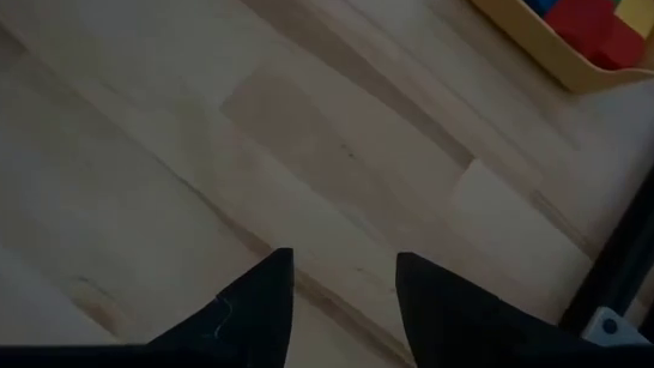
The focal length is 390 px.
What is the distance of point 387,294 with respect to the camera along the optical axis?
249 mm

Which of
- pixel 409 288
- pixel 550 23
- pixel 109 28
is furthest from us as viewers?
pixel 550 23

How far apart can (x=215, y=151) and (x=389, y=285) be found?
13.9cm

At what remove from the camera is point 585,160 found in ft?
0.965

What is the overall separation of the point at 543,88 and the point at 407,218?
0.479 feet

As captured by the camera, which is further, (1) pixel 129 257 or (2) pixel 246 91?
(2) pixel 246 91

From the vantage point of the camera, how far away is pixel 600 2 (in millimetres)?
265

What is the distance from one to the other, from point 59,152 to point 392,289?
0.218 metres

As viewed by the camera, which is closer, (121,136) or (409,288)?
(409,288)

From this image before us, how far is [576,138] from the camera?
0.295 metres

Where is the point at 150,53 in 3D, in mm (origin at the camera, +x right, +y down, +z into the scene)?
(-110, -81, 241)

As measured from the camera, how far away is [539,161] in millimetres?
286

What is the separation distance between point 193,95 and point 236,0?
0.231 ft

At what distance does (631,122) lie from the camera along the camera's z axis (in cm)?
30.7

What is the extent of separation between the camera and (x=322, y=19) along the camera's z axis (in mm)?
267

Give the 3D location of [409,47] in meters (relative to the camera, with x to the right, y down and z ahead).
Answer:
(0.057, -0.095, 0.278)

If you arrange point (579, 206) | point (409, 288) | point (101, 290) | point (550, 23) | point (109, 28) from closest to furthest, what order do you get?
point (409, 288), point (101, 290), point (109, 28), point (550, 23), point (579, 206)

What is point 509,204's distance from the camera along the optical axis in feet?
0.906

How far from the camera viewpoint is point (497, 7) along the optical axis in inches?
10.75

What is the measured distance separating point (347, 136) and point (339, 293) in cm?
10.1

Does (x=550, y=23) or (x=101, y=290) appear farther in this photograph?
(x=550, y=23)

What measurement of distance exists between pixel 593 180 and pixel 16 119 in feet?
1.262

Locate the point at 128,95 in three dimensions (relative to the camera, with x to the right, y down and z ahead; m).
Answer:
(-0.121, -0.054, 0.234)
